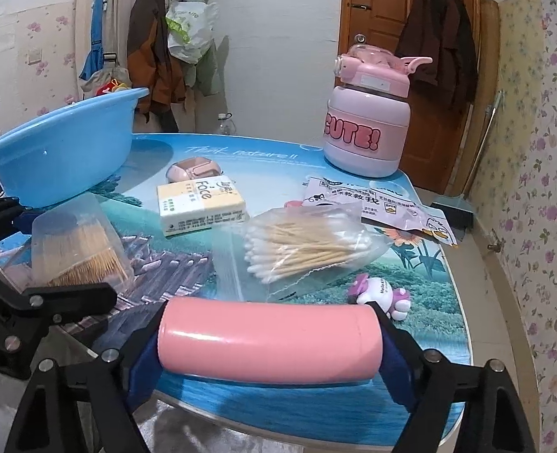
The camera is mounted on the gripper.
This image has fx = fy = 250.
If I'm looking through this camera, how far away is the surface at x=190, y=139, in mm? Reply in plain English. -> 372 mm from the camera.
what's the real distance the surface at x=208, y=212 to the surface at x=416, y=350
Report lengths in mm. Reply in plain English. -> 150 mm
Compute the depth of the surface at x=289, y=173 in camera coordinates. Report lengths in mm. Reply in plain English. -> The surface at x=289, y=173 sits about 279 mm away.
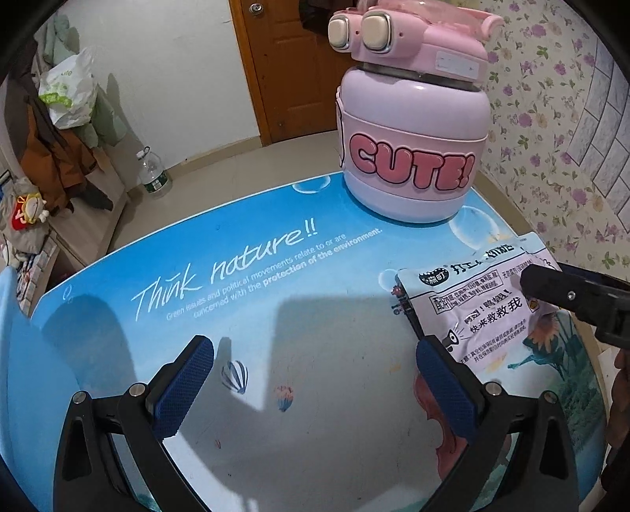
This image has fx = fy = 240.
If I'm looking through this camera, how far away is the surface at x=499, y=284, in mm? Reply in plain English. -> 117 mm from the camera.
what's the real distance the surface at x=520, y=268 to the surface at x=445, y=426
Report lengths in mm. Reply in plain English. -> 115 mm
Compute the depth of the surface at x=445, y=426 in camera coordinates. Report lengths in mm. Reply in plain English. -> The surface at x=445, y=426 sits about 87 mm away.
